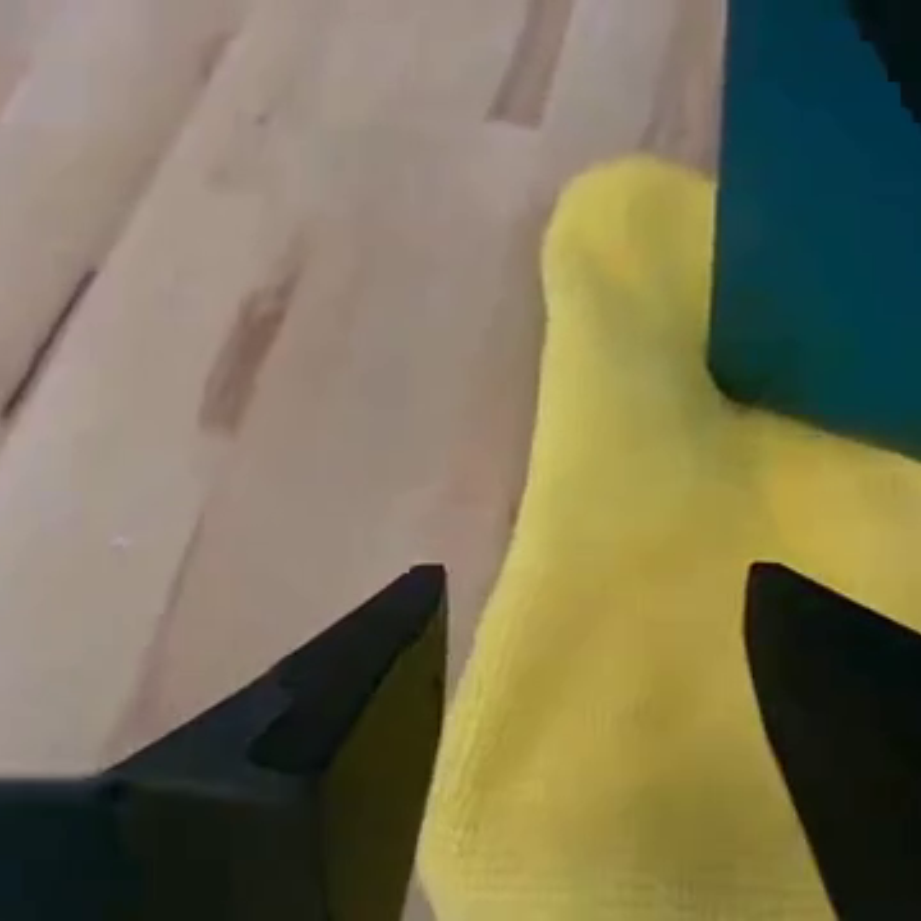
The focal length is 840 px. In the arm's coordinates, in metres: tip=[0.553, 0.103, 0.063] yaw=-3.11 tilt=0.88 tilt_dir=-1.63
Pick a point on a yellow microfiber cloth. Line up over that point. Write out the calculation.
Yellow microfiber cloth: pixel (610, 796)
Spot straight below the gripper: (565, 688)
Offset right in the picture ≈ 0.007 m
Offset up in the picture ≈ -0.018 m
Picture right, in the arm's axes = (cos(yaw), sin(yaw)) = (cos(-3.11), sin(-3.11)) = (-1.000, -0.032)
Picture up, in the arm's axes = (-sin(yaw), cos(yaw)) = (0.032, -1.000)
Move = offset right × picture right + offset up × picture up = 0.007 × (-1.000, -0.032) + (-0.018) × (0.032, -1.000) = (-0.008, 0.018) m
New position = tip + move = (0.553, 0.103) + (-0.008, 0.018) = (0.545, 0.121) m
Length of the move = √((-0.008)² + 0.018²) = 0.01970 m
Lined up to begin with (within 0.02 m)? 0.01970 < 0.02, so yes
